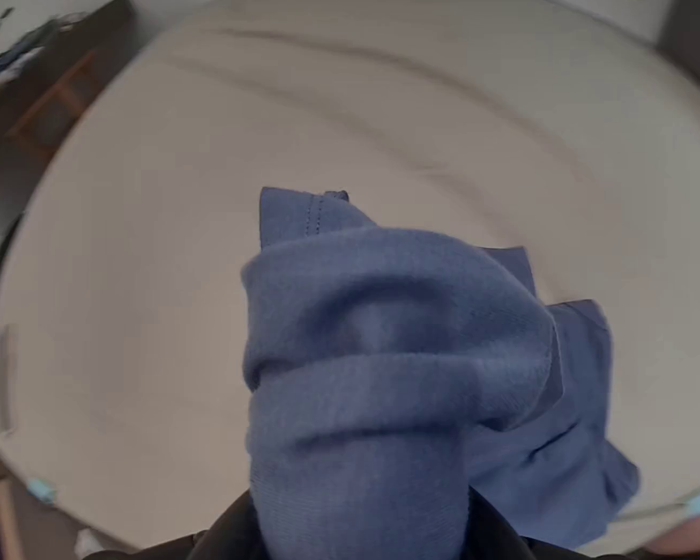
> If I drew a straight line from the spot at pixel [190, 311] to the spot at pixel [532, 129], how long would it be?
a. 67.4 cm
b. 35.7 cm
b
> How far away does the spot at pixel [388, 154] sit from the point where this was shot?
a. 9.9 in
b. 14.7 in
a
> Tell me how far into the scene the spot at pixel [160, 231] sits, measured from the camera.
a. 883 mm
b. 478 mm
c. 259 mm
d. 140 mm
c
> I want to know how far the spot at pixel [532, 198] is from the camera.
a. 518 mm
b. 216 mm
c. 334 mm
b
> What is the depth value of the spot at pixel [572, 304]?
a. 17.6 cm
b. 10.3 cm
a
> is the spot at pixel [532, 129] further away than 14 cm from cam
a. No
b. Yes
b
